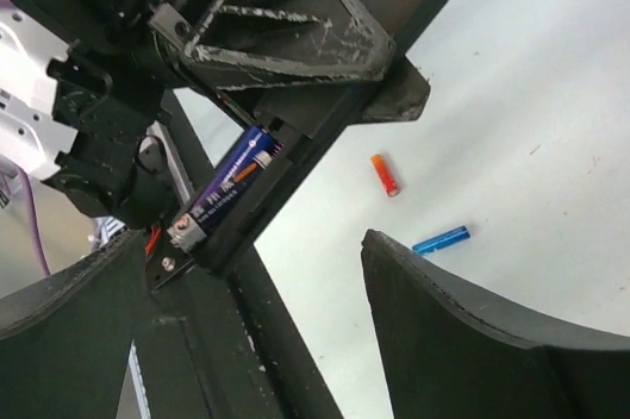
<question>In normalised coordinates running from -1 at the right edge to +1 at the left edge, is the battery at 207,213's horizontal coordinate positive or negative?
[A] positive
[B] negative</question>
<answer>A</answer>
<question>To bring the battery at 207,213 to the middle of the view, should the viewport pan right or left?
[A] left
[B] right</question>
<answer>A</answer>
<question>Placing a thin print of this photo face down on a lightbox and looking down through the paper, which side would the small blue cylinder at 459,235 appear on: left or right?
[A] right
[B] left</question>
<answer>B</answer>
